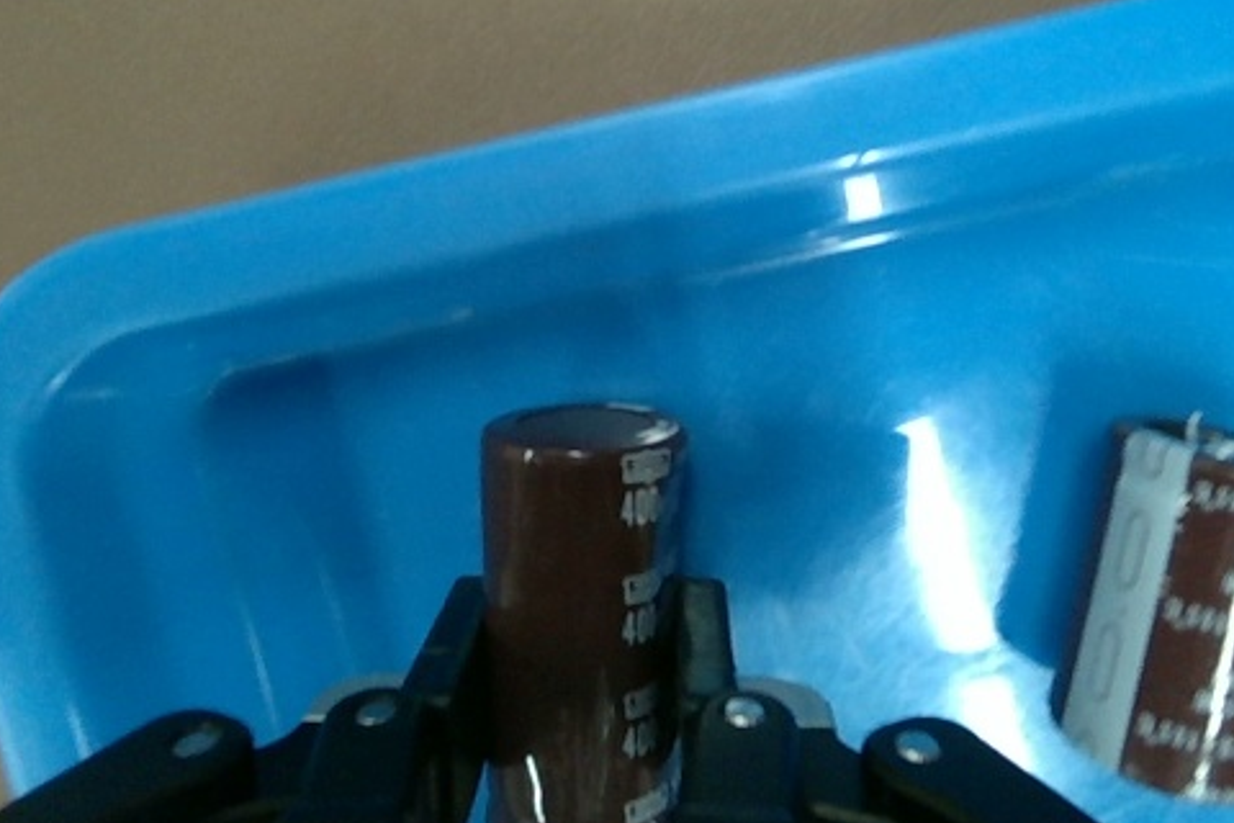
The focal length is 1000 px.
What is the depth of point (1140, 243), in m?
0.149
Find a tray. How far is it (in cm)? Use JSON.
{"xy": [127, 415], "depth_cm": 14.3}
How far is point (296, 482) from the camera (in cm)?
16.0
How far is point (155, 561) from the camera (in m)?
0.154
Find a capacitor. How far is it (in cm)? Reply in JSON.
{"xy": [582, 633], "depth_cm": 13.2}
